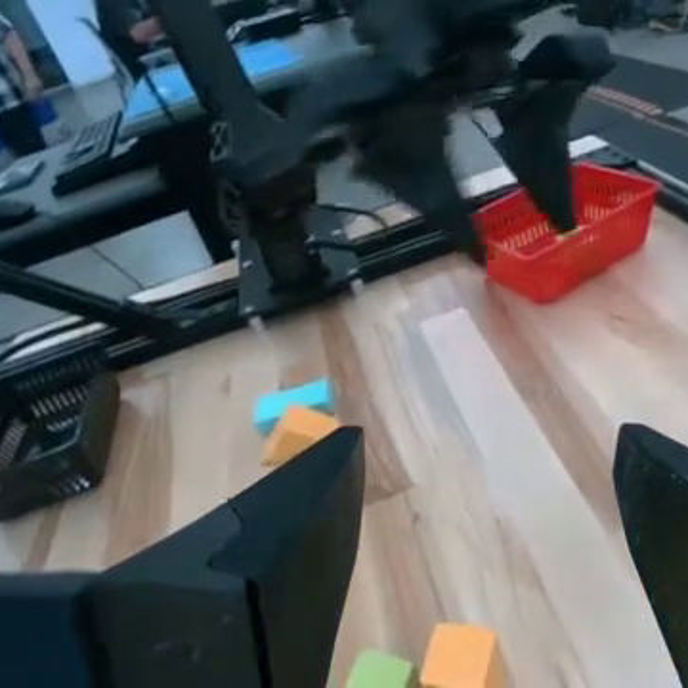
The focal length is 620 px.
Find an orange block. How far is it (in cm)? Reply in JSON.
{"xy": [461, 648], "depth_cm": 27.9}
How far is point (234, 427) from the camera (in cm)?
50.4
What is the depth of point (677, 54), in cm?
391.0
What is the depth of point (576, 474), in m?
0.380
